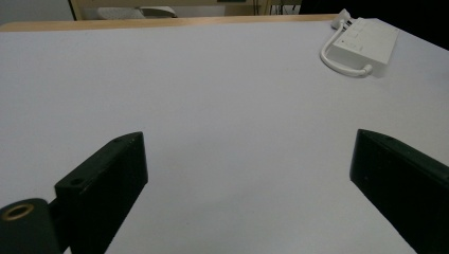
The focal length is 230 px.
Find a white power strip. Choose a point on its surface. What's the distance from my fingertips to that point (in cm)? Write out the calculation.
Where the fingertips would meet: pixel (244, 142), depth ≈ 11.4 cm
White power strip: pixel (362, 47), depth ≈ 37.1 cm
Forward = object depth − fingertip depth = 37.1 − 11.4 = 25.7 cm
Right of the fingertips ≈ 21.5 cm
Down from the fingertips ≈ -13.8 cm
Total distance = √(forward² + right² + down²) = √(25.7² + 21.5² + (-13.8)²) = 36.2 cm
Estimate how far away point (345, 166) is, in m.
0.212
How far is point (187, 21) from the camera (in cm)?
47.3
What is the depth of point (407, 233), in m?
0.071
